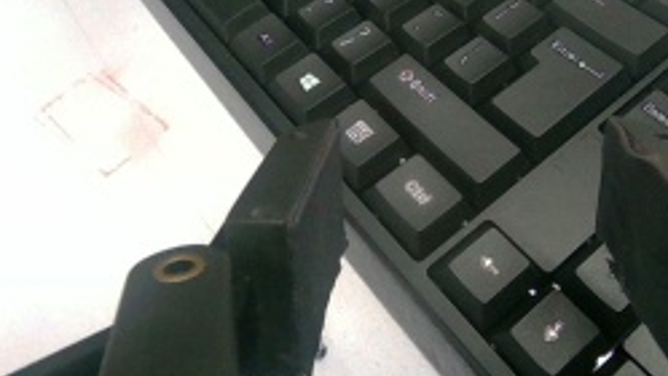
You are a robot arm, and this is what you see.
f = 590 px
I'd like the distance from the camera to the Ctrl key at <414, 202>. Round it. That's 0.14 meters.
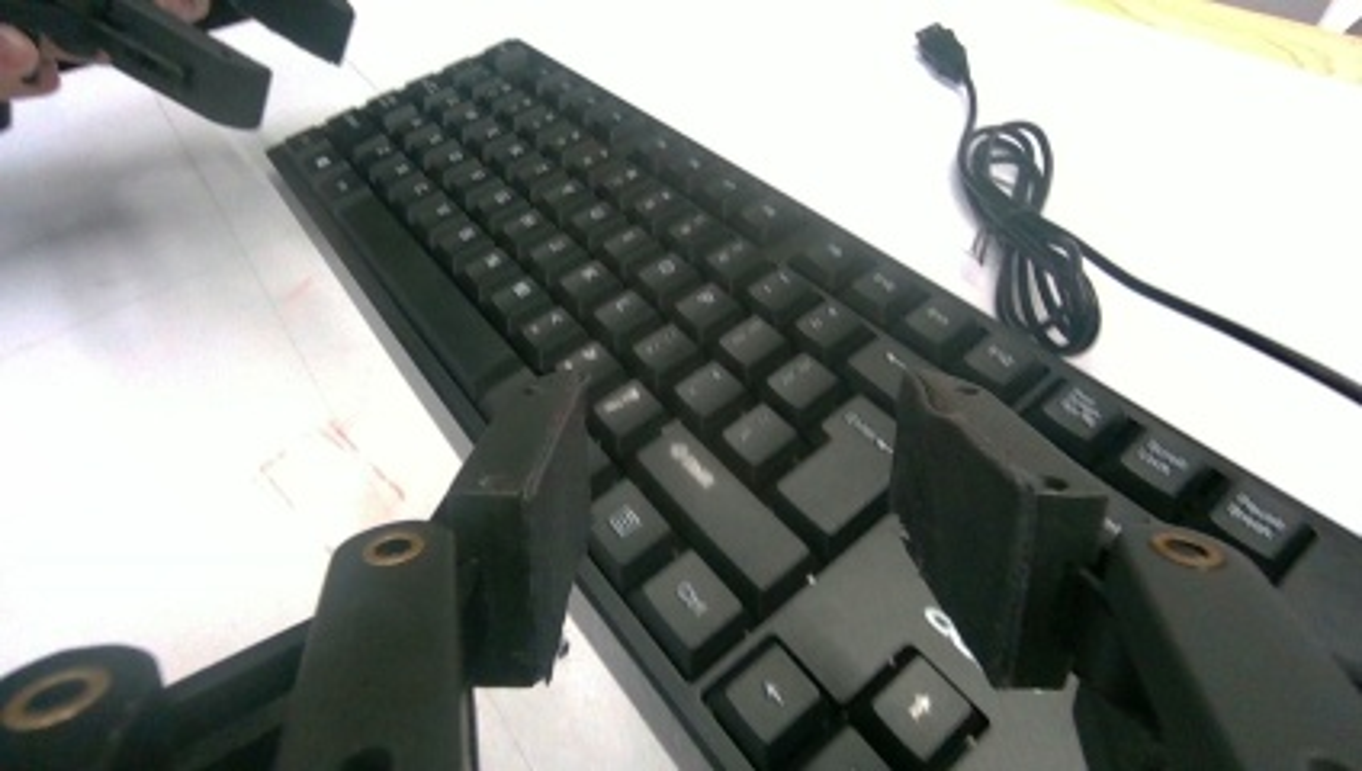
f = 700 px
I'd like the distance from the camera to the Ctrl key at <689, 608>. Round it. That's 0.14 meters.
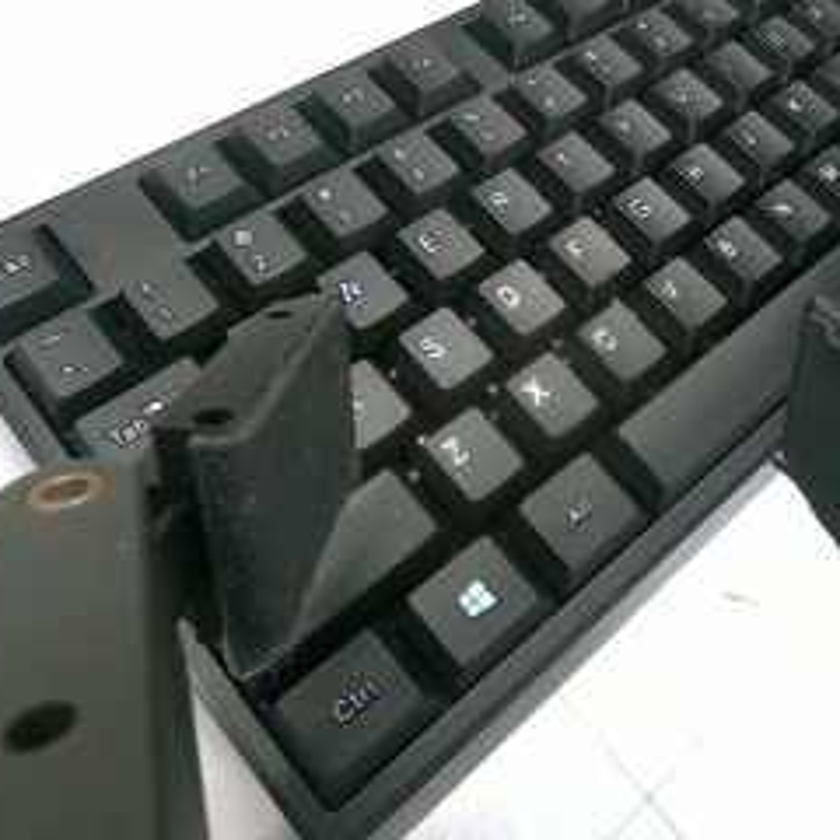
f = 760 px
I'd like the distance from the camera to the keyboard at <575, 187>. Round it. That's 0.16 meters.
